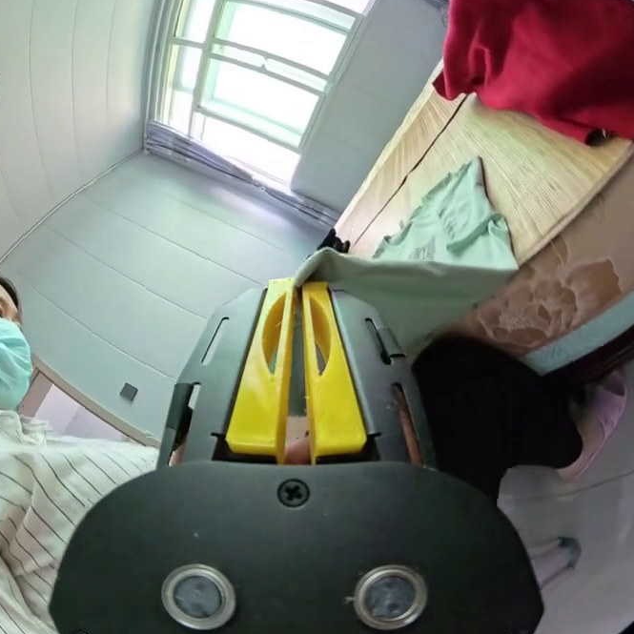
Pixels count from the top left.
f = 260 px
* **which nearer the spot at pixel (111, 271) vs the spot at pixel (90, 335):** the spot at pixel (90, 335)
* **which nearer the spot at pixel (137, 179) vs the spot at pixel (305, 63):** the spot at pixel (305, 63)
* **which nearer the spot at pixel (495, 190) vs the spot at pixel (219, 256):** the spot at pixel (495, 190)
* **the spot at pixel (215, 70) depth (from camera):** 2.19 metres
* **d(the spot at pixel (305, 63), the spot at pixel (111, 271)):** 3.10 metres
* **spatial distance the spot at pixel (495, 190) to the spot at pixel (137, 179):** 3.99 metres
